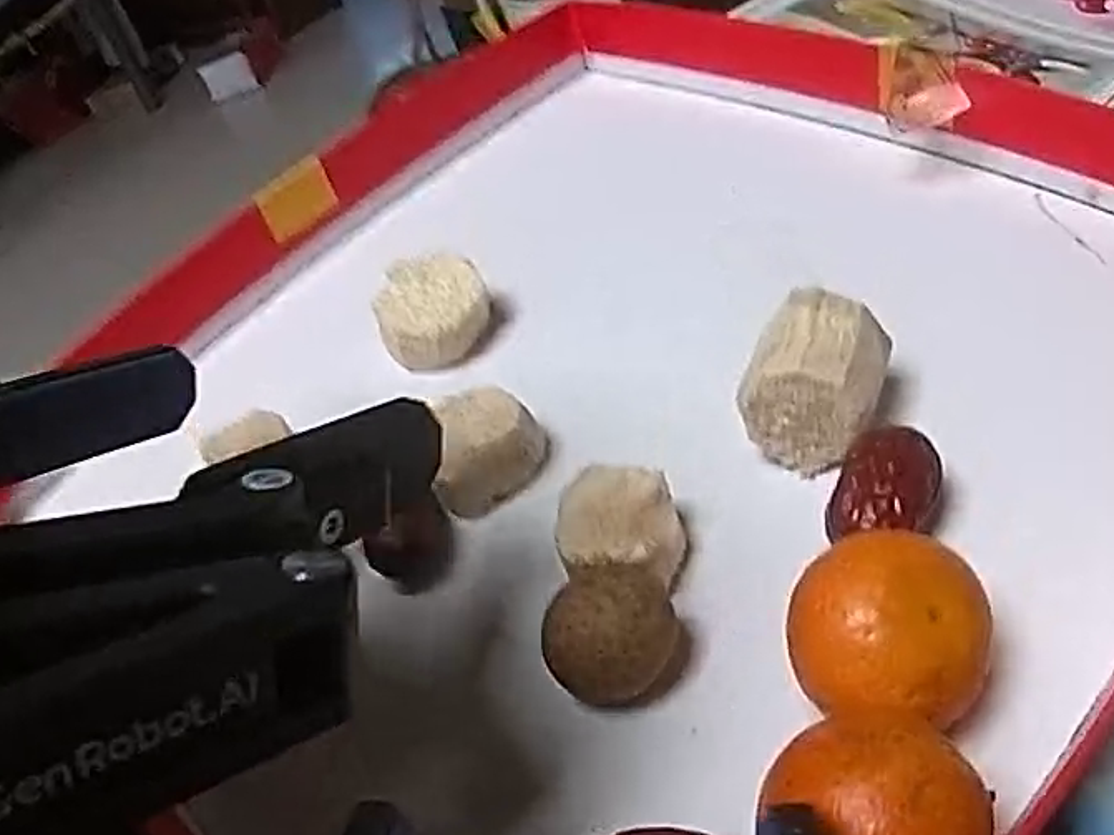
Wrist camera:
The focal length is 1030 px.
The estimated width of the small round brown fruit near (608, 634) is 0.02m.
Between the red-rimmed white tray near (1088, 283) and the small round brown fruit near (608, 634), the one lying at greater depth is the red-rimmed white tray.
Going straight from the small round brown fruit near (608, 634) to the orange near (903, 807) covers 0.06m.
